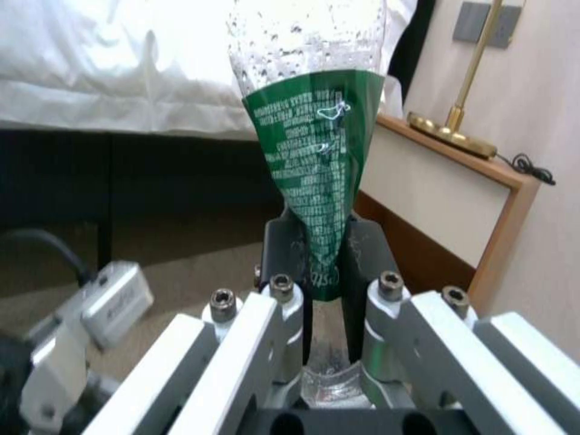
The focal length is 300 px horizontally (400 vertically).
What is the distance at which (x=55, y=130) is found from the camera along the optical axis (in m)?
0.469

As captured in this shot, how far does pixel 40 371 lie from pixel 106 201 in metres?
0.454

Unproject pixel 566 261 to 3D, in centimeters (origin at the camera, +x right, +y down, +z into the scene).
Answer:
(77.7, 9.0, 82.6)

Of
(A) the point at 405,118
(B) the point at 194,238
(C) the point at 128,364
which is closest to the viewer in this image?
(C) the point at 128,364

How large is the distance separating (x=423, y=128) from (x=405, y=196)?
136mm

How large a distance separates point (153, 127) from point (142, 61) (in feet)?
0.278

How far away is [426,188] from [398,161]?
0.292 feet

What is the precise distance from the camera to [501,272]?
3.066 ft

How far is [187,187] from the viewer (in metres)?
0.669

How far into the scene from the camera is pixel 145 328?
63.8cm

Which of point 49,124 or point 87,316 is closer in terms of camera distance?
point 87,316

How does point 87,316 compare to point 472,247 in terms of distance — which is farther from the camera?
point 472,247

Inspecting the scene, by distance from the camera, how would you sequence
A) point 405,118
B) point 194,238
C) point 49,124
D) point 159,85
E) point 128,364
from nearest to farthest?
1. point 49,124
2. point 159,85
3. point 128,364
4. point 194,238
5. point 405,118

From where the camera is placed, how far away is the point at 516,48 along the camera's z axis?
0.899 meters

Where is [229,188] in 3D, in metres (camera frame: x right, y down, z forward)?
(-0.153, -0.058, 0.742)

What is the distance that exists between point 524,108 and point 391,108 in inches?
15.30

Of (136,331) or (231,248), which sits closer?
(136,331)

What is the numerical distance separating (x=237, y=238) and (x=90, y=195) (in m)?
0.526

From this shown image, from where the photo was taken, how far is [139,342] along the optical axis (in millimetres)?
608

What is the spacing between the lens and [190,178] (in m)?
0.665

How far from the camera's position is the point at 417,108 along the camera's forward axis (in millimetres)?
1124

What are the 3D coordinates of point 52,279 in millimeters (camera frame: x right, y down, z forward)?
(-527, 101, 645)

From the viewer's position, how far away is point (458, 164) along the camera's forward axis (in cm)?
65.0
